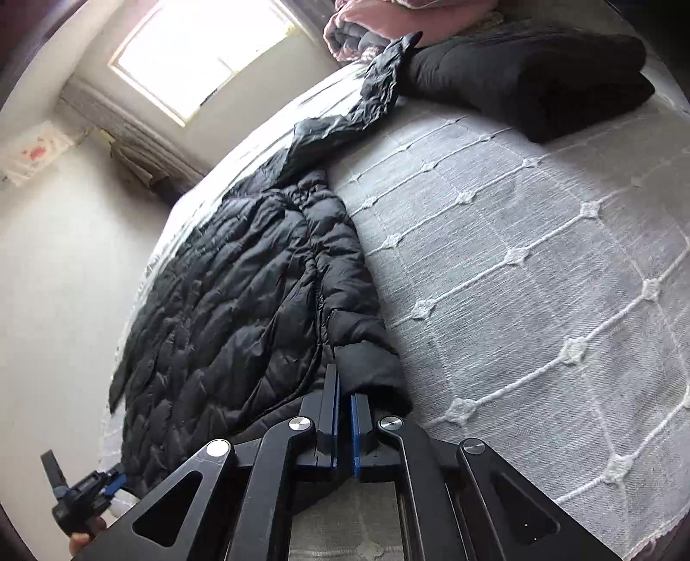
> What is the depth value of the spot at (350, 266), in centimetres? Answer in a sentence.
The spot at (350, 266) appears at a camera distance of 17.2 cm.
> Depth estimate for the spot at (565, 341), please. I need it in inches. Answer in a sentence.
Along the camera's viewing axis, the spot at (565, 341) is 3.8 in out.
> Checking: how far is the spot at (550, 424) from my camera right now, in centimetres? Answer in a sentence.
The spot at (550, 424) appears at a camera distance of 8.3 cm.
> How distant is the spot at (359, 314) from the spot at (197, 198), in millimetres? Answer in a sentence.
The segment joining the spot at (197, 198) and the spot at (359, 314) has a length of 1210 mm.
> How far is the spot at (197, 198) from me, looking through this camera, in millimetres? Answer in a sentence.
The distance between the lens and the spot at (197, 198) is 1006 mm.
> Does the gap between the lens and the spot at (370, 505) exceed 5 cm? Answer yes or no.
Yes.
